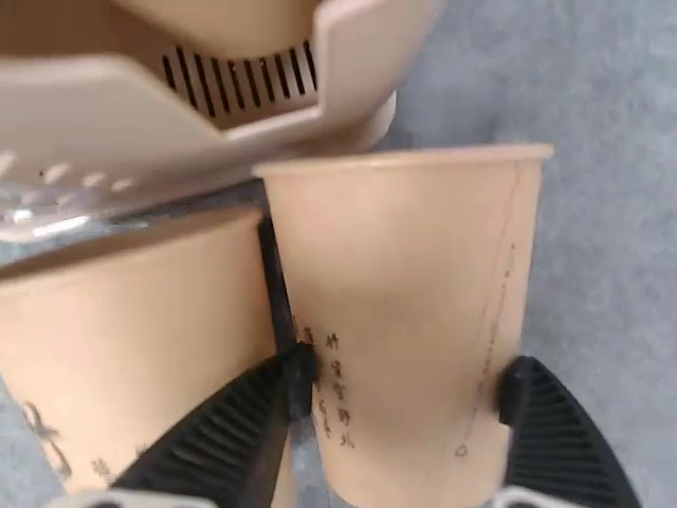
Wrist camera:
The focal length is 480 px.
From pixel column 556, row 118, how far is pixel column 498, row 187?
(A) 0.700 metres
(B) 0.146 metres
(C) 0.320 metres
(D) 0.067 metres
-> (D)
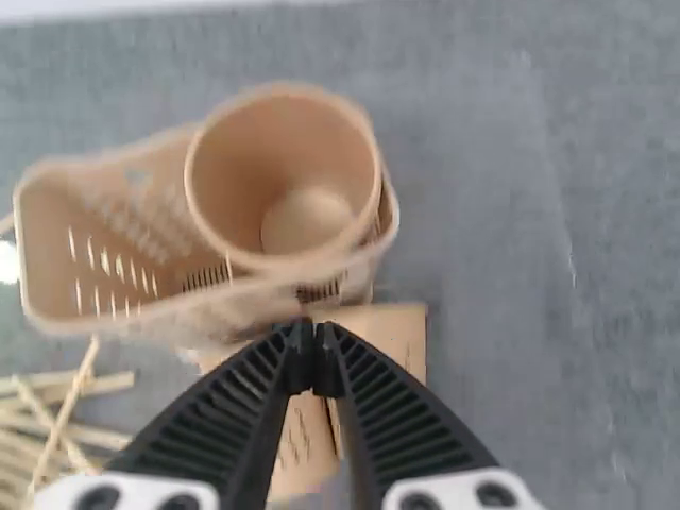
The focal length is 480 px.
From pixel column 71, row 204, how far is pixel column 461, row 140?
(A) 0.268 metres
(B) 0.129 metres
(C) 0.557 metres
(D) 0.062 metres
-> (A)
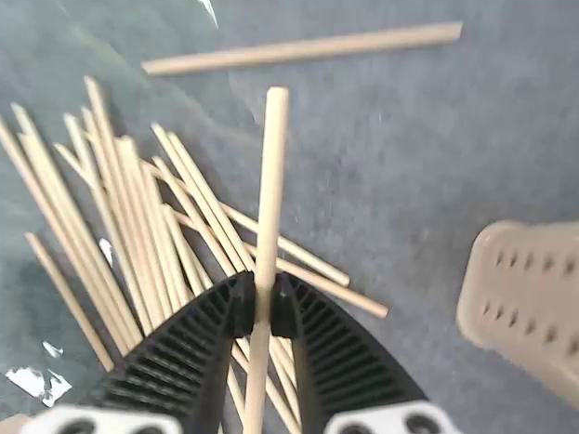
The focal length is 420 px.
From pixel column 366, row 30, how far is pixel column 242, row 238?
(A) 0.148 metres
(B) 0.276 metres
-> (A)
